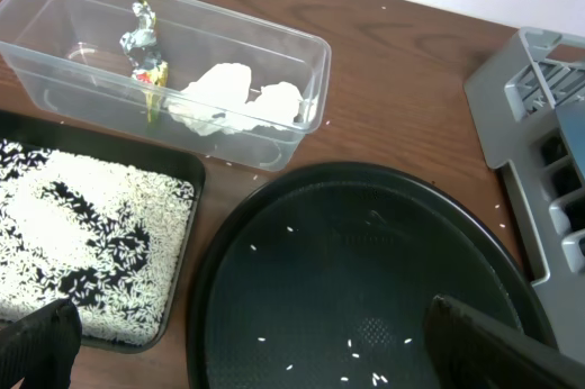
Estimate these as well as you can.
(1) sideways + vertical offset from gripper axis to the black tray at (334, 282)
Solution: 82 mm to the right / 176 mm down.
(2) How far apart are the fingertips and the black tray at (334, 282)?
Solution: 291 mm.
